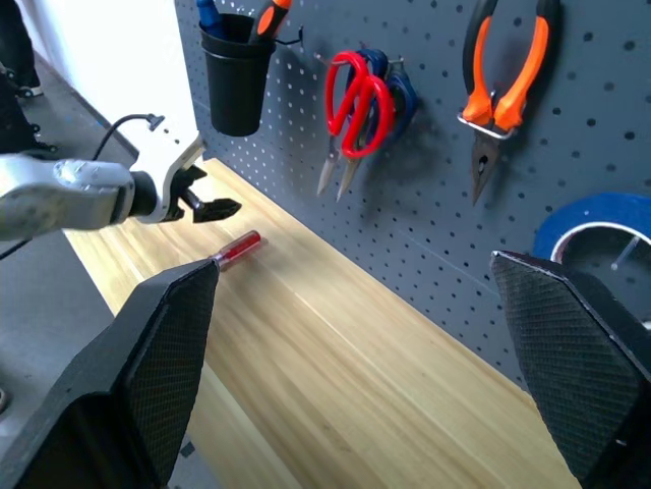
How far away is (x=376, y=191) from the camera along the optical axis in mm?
460

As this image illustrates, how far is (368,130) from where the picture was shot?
0.36 meters

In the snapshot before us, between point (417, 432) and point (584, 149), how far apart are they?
0.29 meters

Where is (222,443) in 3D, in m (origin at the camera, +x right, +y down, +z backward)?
(-0.094, 0.191, -0.382)

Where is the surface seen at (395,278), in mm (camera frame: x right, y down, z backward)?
(95, 43, -508)

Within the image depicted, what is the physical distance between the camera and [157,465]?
0.07 m

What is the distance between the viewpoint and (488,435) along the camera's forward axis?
38.3 centimetres

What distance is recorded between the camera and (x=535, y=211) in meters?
0.32

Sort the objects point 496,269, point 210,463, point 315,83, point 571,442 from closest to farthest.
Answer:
point 571,442, point 496,269, point 210,463, point 315,83

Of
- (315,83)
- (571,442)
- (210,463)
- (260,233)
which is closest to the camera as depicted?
(571,442)

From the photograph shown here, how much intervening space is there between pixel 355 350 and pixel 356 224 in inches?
6.38

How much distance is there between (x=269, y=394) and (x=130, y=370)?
1.259 feet

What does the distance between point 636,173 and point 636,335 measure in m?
0.25

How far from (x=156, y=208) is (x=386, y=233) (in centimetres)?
26.1

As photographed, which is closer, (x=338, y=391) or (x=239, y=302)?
(x=338, y=391)

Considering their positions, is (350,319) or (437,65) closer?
(437,65)

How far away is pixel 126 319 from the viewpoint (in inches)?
2.72

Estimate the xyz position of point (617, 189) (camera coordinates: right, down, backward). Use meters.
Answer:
(0.201, -0.037, -0.267)

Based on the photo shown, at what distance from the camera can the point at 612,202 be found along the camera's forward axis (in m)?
0.26

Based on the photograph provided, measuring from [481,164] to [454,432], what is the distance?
0.839ft

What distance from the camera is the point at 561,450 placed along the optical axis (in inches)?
2.97

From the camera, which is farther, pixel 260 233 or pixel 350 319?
pixel 260 233

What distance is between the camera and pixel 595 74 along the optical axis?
249 mm
